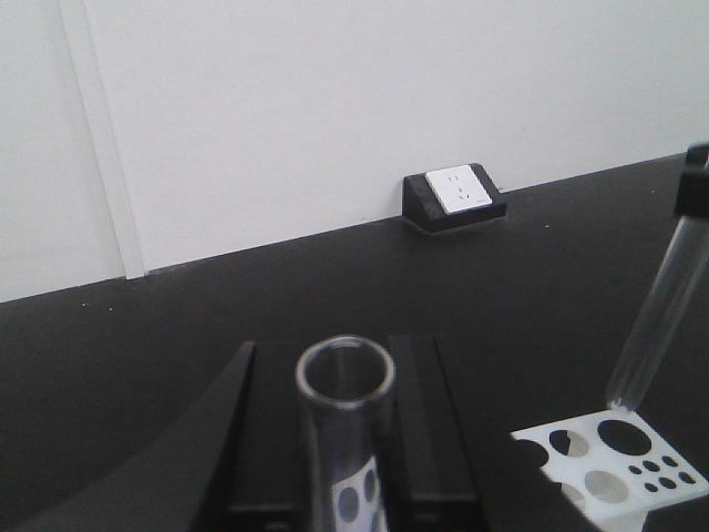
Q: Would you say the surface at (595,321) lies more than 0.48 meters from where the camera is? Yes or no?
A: Yes
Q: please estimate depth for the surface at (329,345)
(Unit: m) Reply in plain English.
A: The surface at (329,345) has a depth from the camera of 0.097 meters.
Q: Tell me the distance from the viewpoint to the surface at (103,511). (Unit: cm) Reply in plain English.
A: Seen from the camera, the surface at (103,511) lies at a depth of 6.5 centimeters.
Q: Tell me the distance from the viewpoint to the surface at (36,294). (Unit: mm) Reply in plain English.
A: The z-distance from the camera to the surface at (36,294) is 723 millimeters.
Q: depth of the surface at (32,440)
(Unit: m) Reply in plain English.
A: The distance from the camera to the surface at (32,440) is 0.491 meters.
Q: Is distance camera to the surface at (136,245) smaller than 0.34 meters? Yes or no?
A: No
